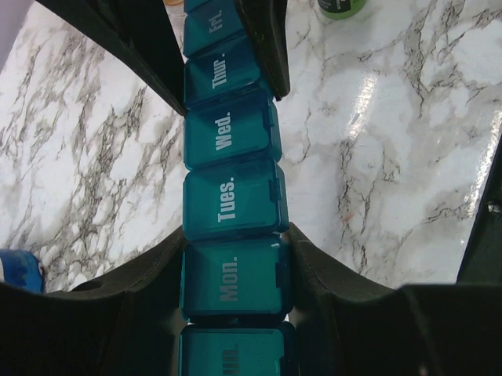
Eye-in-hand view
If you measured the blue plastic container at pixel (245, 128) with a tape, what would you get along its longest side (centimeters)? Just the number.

4.1

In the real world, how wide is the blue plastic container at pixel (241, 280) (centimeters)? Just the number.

2.5

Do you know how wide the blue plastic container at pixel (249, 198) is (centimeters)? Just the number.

2.7

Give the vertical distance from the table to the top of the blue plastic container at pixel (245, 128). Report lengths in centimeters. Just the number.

17.9

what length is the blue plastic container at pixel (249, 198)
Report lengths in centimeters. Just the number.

4.0

